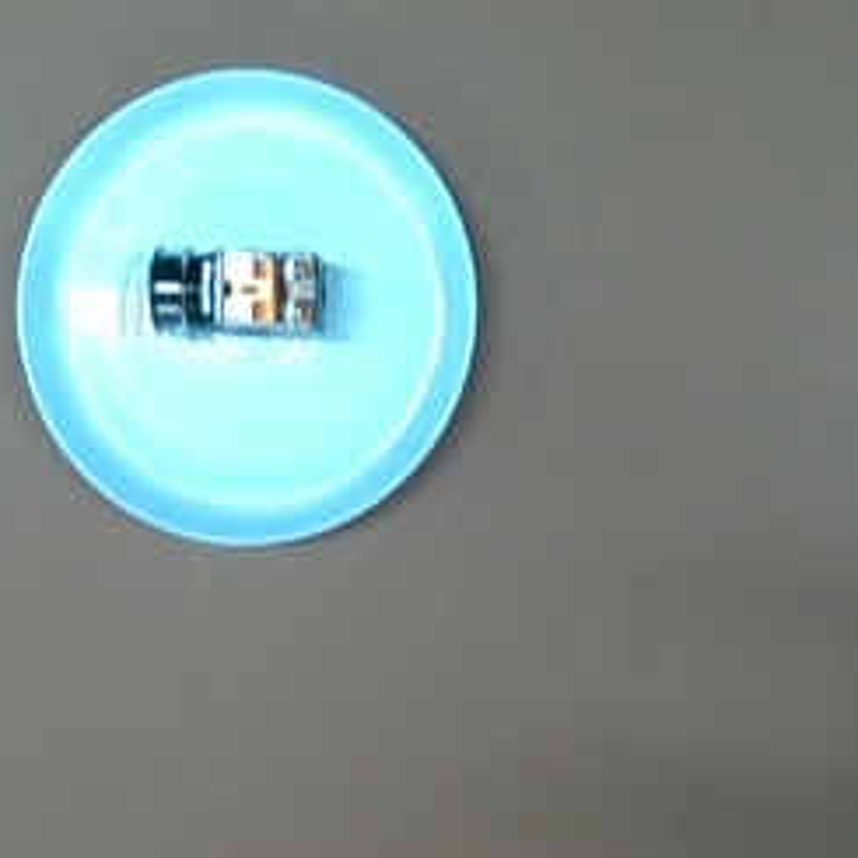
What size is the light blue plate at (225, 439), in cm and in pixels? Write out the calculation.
Real size ~ 18.6 cm
Opposite edges: (246, 71), (246, 544)
Size in the image = 544 - 71 = 473 px
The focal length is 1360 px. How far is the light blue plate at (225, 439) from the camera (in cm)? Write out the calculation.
Distance = focal length * real size / size in the image = 1360 * 18.6 / 473 = 53.5 cm
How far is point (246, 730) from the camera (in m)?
0.584
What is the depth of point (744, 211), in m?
0.533
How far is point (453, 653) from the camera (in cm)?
57.0
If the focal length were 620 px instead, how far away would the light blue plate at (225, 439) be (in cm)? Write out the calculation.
Distance = focal length * real size / size in the image = 620 * 18.6 / 473 = 24.4 cm
